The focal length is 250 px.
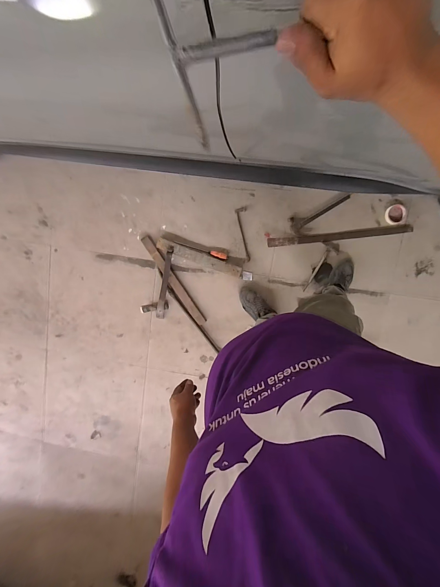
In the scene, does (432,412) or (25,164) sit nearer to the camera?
(432,412)

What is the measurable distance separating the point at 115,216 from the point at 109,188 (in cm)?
13.9

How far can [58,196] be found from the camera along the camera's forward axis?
1.348m

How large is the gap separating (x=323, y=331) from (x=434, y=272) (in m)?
1.157

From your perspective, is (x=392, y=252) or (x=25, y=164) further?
(x=25, y=164)

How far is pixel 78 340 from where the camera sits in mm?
1436

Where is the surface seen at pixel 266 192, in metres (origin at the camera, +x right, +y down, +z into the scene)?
(0.228, -0.498, 1.250)

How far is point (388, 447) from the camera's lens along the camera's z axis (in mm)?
190

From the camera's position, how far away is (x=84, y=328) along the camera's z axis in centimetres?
142.8

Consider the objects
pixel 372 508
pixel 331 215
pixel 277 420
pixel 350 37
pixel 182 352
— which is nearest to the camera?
pixel 372 508

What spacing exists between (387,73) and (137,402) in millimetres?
1575

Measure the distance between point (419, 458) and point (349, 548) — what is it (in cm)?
7.3

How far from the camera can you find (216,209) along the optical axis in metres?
1.278

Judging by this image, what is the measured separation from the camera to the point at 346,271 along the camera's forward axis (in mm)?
1216

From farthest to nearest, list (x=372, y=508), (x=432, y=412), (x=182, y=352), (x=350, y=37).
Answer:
(x=182, y=352) → (x=350, y=37) → (x=432, y=412) → (x=372, y=508)

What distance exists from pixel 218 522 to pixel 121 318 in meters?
1.296

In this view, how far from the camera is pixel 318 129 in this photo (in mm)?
1095

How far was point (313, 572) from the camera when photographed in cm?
15.9

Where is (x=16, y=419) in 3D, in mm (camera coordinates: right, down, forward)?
(-1163, 720, 1449)

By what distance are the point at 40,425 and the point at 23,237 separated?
3.640 ft

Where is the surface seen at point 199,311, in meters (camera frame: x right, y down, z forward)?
(-0.107, 0.094, 1.347)

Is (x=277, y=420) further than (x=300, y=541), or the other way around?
(x=277, y=420)

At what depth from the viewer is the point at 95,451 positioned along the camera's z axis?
148.9 cm
